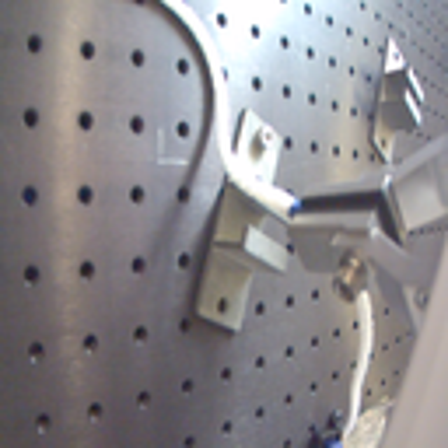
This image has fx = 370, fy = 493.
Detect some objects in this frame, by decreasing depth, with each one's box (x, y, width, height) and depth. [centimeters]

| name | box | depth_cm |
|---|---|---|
| metal bracket | [371, 38, 53, 126] | 27.0 |
| metal bracket | [196, 108, 91, 224] | 16.9 |

